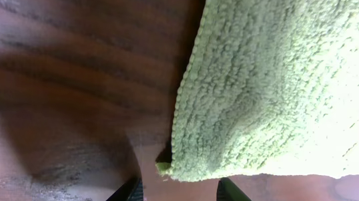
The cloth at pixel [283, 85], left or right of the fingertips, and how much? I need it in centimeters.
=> 4.7 centimeters right.
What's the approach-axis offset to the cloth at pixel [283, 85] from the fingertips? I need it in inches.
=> 0.8 inches.
